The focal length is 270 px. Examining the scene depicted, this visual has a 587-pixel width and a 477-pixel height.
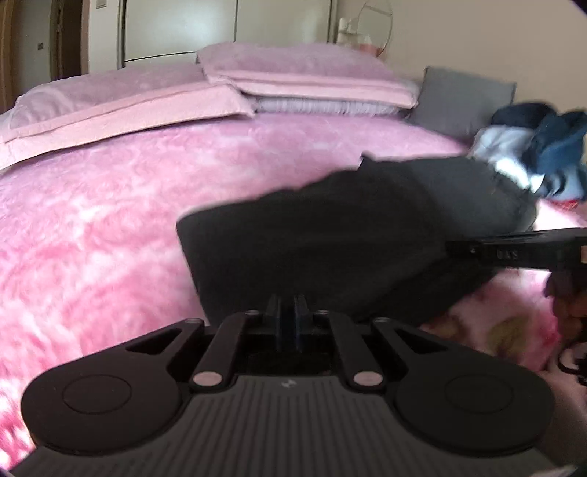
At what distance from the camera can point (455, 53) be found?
106.7 cm

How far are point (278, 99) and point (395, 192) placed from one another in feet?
2.00

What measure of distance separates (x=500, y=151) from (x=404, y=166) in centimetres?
43.8

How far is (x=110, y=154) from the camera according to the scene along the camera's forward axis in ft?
1.61

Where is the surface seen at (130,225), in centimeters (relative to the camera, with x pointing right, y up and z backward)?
(-18.6, 1.0, -28.8)

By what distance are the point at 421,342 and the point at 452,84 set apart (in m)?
1.16

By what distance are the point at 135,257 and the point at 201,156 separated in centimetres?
31.2

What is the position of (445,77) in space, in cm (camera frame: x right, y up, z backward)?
(65.2, 64.9, -86.2)

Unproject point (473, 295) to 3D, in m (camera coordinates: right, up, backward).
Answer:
(0.182, -0.060, -0.221)

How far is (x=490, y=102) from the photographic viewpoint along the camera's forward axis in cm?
72.6

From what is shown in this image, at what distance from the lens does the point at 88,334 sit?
6.33 inches

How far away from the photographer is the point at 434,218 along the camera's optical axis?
0.30 m

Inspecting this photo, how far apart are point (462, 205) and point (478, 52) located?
1.32 m

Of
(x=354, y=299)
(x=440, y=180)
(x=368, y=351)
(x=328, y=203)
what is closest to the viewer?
(x=368, y=351)

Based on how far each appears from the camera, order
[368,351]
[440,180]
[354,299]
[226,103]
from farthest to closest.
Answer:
[226,103] → [440,180] → [354,299] → [368,351]

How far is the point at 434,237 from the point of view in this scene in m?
0.27

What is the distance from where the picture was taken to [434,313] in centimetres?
19.8

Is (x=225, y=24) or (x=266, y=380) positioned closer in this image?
(x=266, y=380)

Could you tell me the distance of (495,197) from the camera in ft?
1.19

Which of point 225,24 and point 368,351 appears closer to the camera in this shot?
point 368,351

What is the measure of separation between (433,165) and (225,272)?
0.38 meters

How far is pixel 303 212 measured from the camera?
273 millimetres

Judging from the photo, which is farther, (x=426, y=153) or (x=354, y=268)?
(x=426, y=153)
